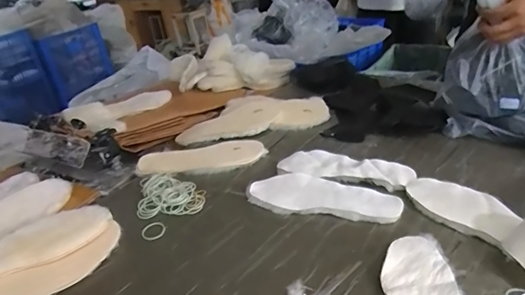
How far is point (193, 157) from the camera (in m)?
0.862
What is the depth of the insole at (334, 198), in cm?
71.0
